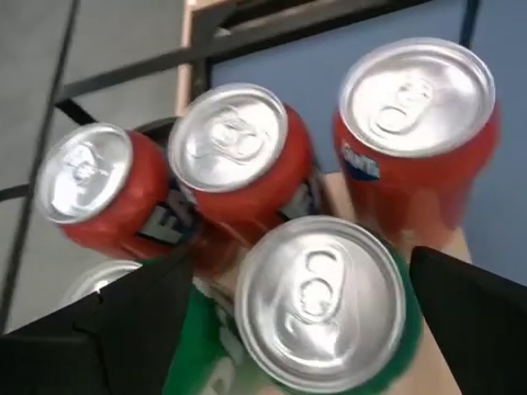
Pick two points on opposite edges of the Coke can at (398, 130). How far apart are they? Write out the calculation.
Physical size ≈ 5.9 cm
Opposite edges: (339, 103), (480, 169)
Apparent size = √((480 - 339)² + (169 - 103)²) = 156 px
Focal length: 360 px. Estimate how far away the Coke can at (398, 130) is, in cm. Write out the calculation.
Depth = focal length × physical size / apparent size = 360 × 5.9 / 156 = 13.6 cm
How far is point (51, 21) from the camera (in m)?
2.238
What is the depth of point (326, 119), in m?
0.344
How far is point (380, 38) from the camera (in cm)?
37.3
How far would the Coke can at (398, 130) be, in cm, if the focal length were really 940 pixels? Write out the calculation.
Depth = focal length × physical size / apparent size = 940 × 5.9 / 156 = 35.6 cm
